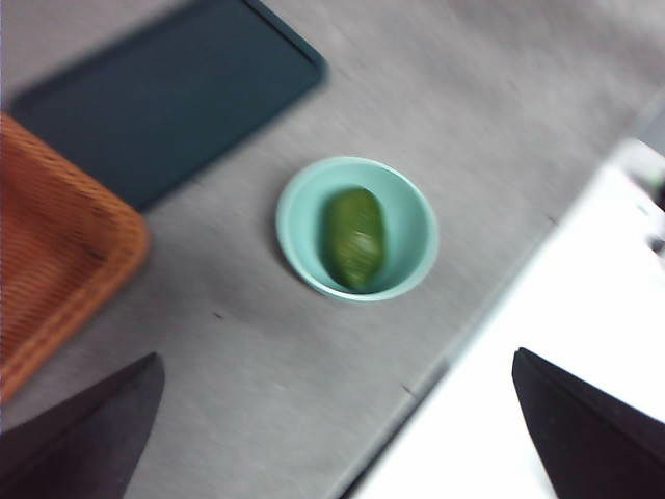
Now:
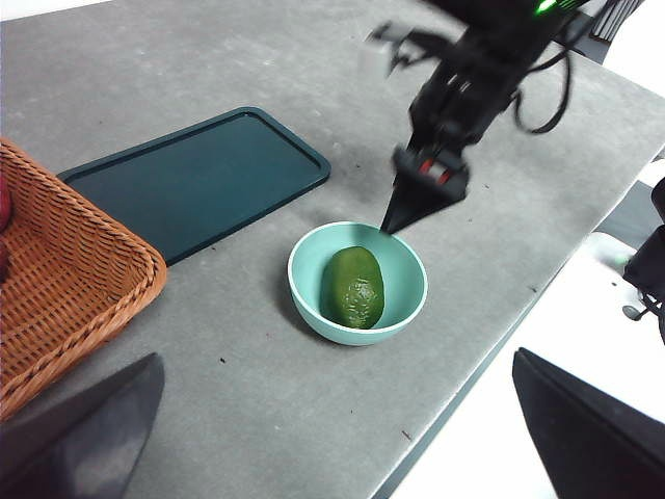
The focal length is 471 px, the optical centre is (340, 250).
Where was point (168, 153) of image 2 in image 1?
[135, 56]
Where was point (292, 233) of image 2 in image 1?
[285, 159]
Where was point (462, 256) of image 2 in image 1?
[477, 180]
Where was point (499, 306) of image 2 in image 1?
[512, 240]
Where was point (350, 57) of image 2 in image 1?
out of view
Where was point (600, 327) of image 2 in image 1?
[618, 261]
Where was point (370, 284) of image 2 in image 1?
[370, 236]
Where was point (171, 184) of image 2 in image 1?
[143, 101]
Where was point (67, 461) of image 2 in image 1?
on the gripper
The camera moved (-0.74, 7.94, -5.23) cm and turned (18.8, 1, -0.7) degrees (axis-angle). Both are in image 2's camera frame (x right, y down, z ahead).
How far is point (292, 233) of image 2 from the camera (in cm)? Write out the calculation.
Match in image 1: (285, 159)
Lens distortion: small
Without the rotation = (285, 159) rotated by (-18.8, -1, 0.7) degrees = (277, 314)
Shift in y = 314 - 233 = 81 px
Pixels from centre = 314 - 250 = 64 px
Depth = (focal length × move down - pixels from centre × move ahead) / shift = (471 × 7.94 - 64 × (-5.23)) / 81 = (3739.74 - (-334.72)) / 81 = 4074.46 / 81 = 50.3 cm
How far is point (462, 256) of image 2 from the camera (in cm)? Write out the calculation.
Match in image 1: (477, 180)
Lens distortion: small
Without the rotation = (477, 180) rotated by (-18.8, -1, 0.7) degrees = (469, 338)
Shift in y = 338 - 256 = 82 px
Pixels from centre = 338 - 250 = 88 px
Depth = (focal length × move down - pixels from centre × move ahead) / shift = (471 × 7.94 - 88 × (-5.23)) / 82 = (3739.74 - (-460.24)) / 82 = 4199.98 / 82 = 51.2 cm
